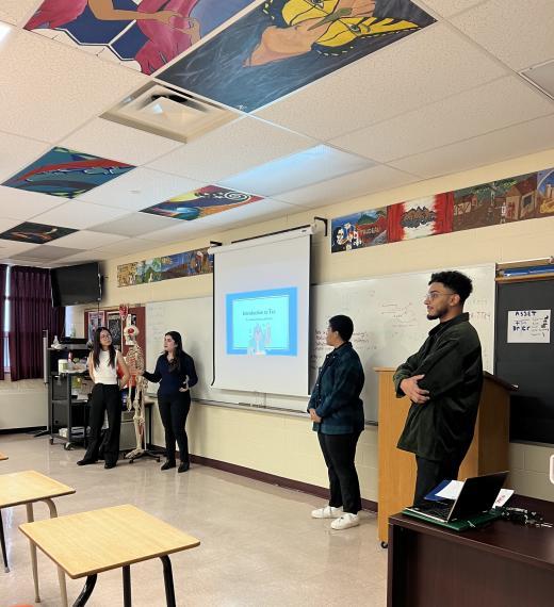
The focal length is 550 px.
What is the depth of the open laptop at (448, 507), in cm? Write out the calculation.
Edge pixels: (409, 508), (499, 494)
Real size ~ 28.9 cm
Size in the image = sqrt((499 - 409)**2 + (508 - 494)**2) = 91 px
Distance from the camera = focal length * real size / size in the image = 550 * 28.9 / 91 = 174.7 cm
